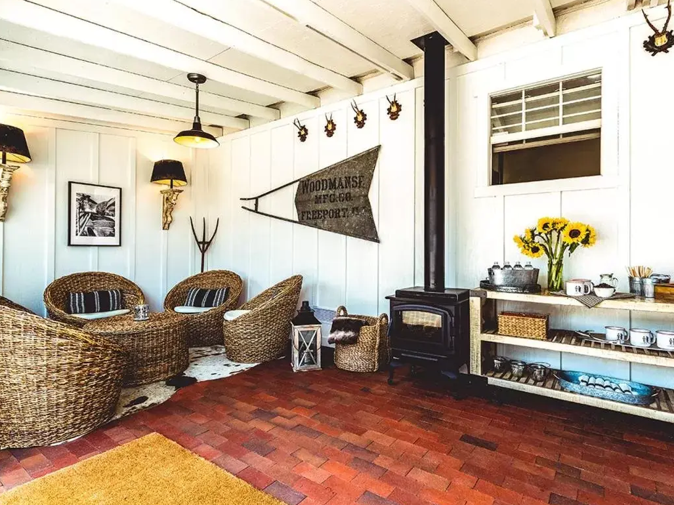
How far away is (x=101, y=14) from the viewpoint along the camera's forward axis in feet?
9.93

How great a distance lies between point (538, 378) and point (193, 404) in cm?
262

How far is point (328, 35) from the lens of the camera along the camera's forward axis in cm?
313

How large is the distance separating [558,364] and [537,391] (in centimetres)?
51

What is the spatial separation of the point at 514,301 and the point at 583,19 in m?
2.26

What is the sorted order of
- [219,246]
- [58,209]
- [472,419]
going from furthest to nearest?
1. [219,246]
2. [58,209]
3. [472,419]

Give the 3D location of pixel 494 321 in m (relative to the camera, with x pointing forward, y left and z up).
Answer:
(3.45, -1.38, -0.60)

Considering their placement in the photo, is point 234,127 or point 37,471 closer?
point 37,471

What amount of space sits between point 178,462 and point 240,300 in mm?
3512

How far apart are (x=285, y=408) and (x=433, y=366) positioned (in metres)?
1.20

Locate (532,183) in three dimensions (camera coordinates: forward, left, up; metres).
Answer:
(3.24, -1.61, 0.57)

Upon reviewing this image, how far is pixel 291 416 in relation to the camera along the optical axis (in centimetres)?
286

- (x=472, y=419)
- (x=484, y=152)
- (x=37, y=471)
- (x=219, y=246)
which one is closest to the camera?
(x=37, y=471)

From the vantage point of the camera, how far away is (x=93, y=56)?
372 cm

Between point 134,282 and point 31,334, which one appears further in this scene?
point 134,282

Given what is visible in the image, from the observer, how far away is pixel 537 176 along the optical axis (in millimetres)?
3318

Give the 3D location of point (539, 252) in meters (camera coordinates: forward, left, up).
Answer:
(3.03, -1.56, 0.00)

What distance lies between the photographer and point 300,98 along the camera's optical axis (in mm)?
4612

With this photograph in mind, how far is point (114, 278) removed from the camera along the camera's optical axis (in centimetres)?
515

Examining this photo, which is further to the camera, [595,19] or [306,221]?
[306,221]

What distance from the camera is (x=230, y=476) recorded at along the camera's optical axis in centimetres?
211

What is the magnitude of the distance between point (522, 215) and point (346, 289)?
6.61 ft

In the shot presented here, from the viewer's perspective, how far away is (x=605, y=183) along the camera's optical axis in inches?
116
